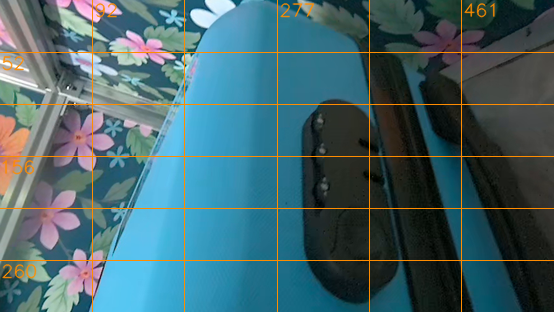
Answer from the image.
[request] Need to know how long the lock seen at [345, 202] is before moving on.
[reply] I make the lock seen at [345, 202] about 3.2 inches.
